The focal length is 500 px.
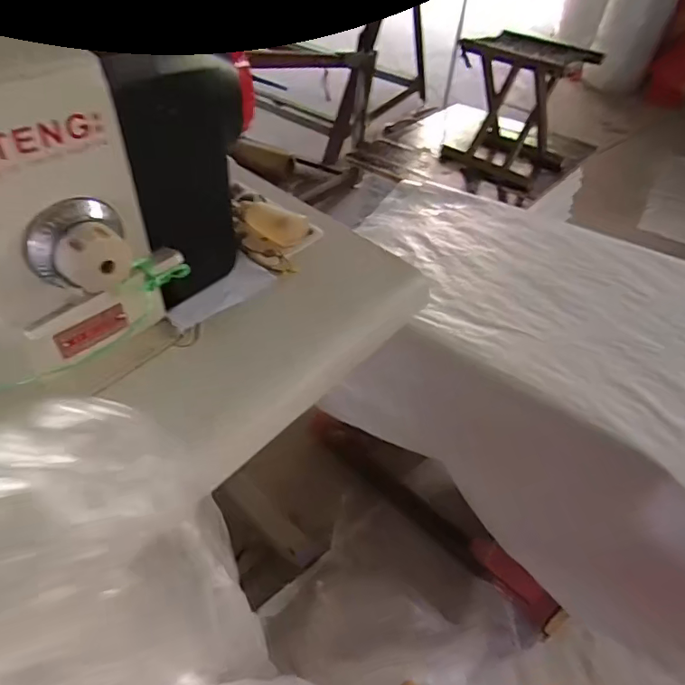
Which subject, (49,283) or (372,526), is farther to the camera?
(372,526)

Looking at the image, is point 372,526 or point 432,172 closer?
point 372,526

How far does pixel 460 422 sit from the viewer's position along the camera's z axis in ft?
2.35

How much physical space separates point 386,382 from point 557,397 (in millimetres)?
248

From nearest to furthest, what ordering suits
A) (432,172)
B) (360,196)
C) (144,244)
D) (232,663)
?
(144,244) → (232,663) → (432,172) → (360,196)

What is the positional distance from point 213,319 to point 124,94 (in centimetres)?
18.7

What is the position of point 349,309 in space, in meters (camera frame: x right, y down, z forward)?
(0.006, -0.030, 0.455)

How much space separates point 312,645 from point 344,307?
0.60m

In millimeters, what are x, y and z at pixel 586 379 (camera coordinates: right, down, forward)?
(307, 46, 632)

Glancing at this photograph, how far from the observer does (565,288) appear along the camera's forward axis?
2.461 ft

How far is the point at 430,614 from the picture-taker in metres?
0.84

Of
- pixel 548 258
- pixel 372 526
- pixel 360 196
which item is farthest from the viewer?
pixel 360 196

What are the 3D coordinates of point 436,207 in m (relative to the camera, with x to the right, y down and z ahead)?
(0.185, -0.267, 0.993)

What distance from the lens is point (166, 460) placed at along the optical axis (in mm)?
313

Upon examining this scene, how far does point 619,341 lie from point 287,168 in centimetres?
134.3

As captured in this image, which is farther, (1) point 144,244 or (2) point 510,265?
(2) point 510,265

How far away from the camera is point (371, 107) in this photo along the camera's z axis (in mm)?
2143

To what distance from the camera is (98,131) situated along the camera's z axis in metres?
0.31

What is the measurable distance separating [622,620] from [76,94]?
0.74 metres

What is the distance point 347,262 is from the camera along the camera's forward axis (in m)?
0.49

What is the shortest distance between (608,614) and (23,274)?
703mm

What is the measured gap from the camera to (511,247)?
34.13 inches

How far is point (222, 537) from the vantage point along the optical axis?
0.42 metres
